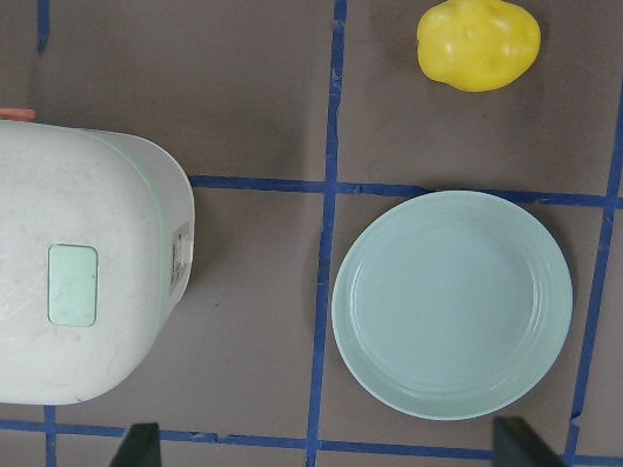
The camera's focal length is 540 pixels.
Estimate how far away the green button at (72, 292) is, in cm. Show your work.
True span ≈ 4.4 cm
Edges: (72, 246), (72, 325)
Span in the image = 325 − 246 = 79 px
Distance from the camera = focal length × true span / span in the image = 540 × 4.4 / 79 = 30.1 cm
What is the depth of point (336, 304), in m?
0.459
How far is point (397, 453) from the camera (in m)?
0.507
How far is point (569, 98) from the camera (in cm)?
44.7
